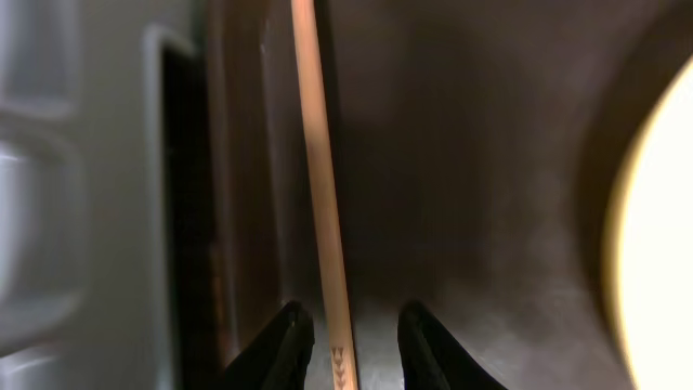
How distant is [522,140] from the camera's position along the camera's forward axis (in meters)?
0.12

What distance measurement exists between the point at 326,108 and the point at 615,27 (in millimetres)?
98

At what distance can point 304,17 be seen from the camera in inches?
4.55

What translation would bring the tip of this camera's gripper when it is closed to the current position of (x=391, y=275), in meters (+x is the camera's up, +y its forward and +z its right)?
(0.007, 0.022, 0.015)

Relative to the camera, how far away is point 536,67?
4.53 inches

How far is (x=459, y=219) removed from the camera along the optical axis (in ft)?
0.38

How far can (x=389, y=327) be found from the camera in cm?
11.7

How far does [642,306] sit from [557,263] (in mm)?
25

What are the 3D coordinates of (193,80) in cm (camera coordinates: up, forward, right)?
(4.0, 12.2, -5.4)

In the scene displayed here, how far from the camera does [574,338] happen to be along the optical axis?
11.1cm

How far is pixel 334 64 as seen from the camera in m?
0.12

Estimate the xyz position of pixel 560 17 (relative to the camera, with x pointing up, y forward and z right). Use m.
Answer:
(0.059, 0.115, 0.070)

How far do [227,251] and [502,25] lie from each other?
12.0 centimetres

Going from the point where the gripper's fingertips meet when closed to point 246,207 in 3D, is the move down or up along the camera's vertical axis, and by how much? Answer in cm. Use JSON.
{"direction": "up", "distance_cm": 3.0}

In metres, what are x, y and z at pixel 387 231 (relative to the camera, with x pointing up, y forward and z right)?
(-0.012, 0.118, 0.013)

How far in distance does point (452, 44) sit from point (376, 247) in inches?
2.86

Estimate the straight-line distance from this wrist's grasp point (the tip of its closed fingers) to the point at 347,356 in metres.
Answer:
0.02

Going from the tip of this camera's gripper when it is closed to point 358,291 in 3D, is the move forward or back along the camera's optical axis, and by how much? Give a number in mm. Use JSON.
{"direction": "forward", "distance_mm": 23}

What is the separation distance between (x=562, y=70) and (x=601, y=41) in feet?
0.05

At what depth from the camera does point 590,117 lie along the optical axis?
11.3cm

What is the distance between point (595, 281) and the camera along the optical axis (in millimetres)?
111
